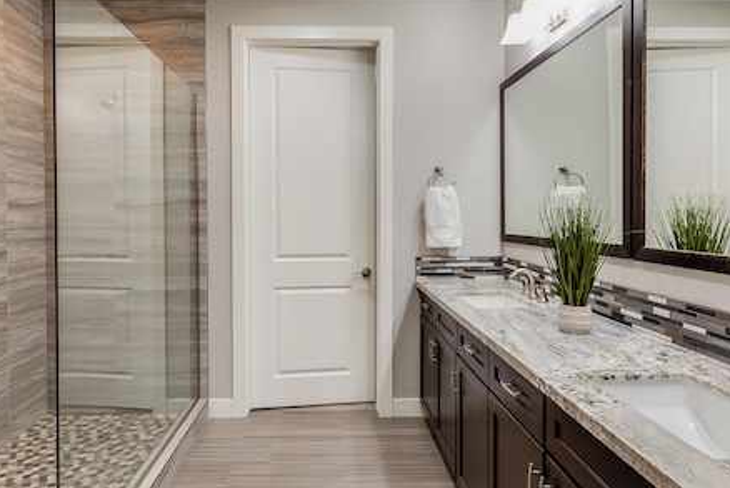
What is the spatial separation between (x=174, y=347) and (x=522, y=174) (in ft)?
7.01

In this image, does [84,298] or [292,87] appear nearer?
[84,298]

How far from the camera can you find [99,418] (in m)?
1.77

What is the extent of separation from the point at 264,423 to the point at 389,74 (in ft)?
7.45

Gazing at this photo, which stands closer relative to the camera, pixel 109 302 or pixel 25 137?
pixel 109 302

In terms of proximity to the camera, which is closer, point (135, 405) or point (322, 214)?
point (135, 405)

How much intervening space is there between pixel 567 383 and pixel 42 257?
2887 millimetres

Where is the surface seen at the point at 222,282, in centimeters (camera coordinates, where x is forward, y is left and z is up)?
(304, 89, -23)

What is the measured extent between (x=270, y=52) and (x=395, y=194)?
1205mm

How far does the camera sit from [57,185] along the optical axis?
1.41 metres

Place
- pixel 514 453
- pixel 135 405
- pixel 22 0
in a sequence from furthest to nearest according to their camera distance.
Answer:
pixel 22 0 → pixel 135 405 → pixel 514 453

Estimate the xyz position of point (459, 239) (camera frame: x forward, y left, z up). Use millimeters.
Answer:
(3004, -559, 39)

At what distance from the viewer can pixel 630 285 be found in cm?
188

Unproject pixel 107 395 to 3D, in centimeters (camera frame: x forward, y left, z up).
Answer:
(184, 97, -57)

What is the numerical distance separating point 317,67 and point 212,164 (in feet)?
3.00

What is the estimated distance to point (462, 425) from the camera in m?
2.19

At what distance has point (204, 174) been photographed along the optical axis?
9.75 feet

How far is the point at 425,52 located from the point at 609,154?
1.46 metres

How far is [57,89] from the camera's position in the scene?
4.55 feet

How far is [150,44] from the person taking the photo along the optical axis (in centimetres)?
288

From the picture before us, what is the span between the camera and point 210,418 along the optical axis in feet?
10.1

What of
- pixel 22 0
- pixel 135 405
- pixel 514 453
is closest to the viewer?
pixel 514 453

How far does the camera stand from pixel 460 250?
3.13 meters
